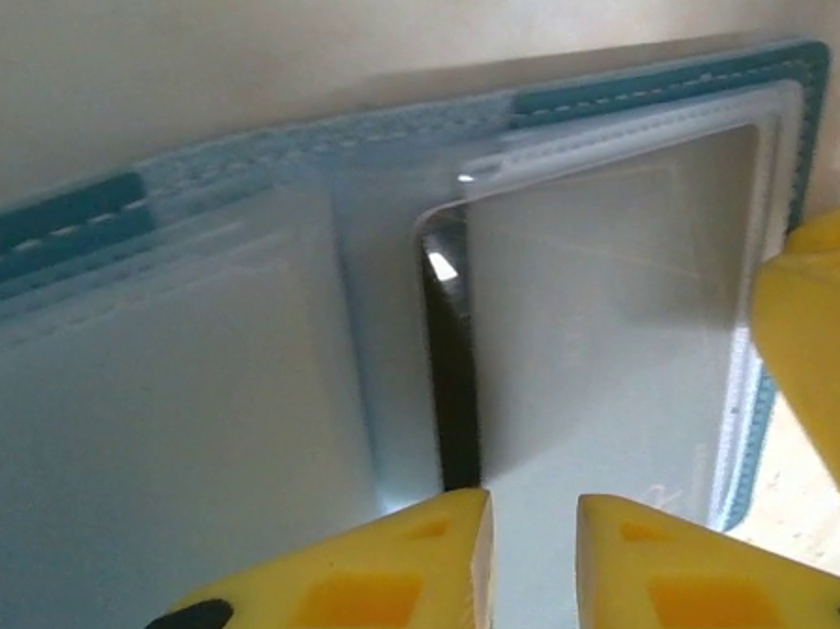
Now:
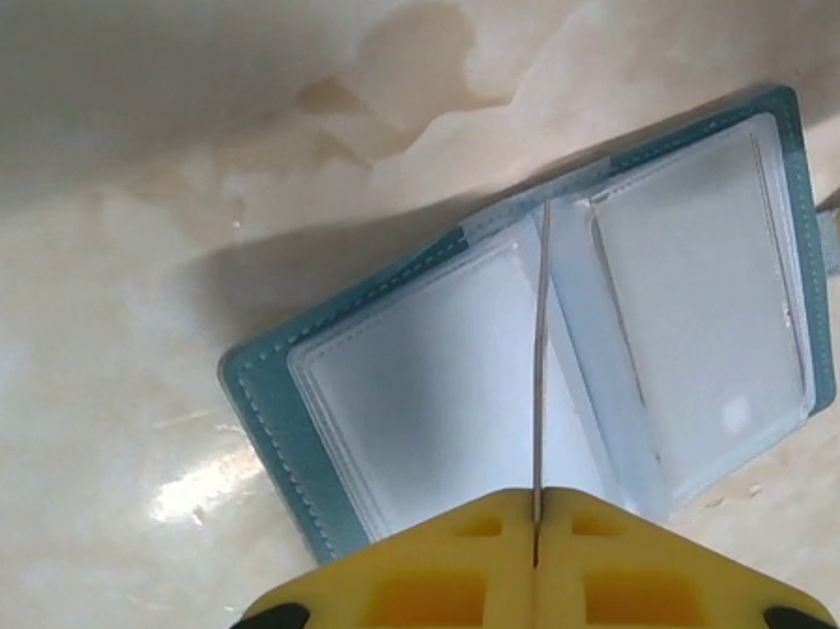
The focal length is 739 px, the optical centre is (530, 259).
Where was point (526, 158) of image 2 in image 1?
[374, 41]
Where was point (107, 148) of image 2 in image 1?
out of view
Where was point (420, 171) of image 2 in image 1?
out of view
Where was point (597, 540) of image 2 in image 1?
on the gripper
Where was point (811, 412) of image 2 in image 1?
hidden
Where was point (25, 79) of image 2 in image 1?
out of view
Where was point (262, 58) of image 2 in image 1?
out of view
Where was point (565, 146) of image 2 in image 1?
[461, 44]
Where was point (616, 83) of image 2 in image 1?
out of view
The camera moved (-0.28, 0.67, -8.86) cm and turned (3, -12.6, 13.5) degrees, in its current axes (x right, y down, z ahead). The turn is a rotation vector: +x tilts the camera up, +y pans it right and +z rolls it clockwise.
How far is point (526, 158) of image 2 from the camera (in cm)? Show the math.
Same point in image 1: (374, 41)
Lens distortion: small
Corrected for the turn = (374, 41) rotated by (-3, 12.6, -13.5) degrees = (498, 110)
Shift in y = 110 - 158 = -48 px
Pixels from centre = 110 - 259 = -149 px
Depth = (focal length · move down - pixels from centre · move ahead) / shift = (739 · 0.67 - (-149) · (-8.86)) / (-48) = (495.13 - 1320.14) / (-48) = -825.01 / (-48) = 17.2 cm
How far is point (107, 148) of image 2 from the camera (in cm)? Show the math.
Same point in image 1: out of view, so can't triangulate
Depth by eye ≈ 13.5 cm
